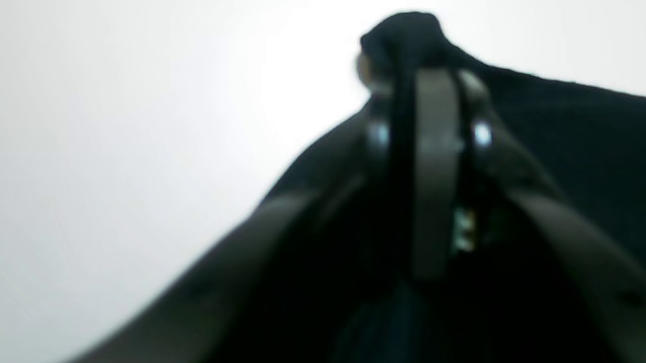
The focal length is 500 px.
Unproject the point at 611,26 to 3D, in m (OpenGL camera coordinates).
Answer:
(0.090, 0.048, -0.139)

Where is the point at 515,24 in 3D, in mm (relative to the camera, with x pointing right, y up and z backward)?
(58, 48, -140)

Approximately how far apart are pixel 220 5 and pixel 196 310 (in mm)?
103

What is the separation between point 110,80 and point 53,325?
0.197 ft

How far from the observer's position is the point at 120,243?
5.14 inches

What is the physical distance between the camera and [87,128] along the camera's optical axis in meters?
0.136

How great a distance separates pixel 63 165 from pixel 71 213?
12 mm

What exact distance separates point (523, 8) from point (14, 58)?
0.140 metres

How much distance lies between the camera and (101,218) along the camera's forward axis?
0.132 m

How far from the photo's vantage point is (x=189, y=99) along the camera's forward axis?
0.452 ft

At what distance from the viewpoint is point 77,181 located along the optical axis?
13.3 centimetres

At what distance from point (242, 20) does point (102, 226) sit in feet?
0.208

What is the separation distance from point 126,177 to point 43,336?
0.039 metres

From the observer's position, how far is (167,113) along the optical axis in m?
0.137

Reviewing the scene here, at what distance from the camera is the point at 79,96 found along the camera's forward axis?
13.7cm

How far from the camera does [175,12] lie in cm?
14.3

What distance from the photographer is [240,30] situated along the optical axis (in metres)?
0.141

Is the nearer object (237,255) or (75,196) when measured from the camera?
(237,255)

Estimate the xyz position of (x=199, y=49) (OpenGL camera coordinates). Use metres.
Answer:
(-0.033, 0.036, -0.140)
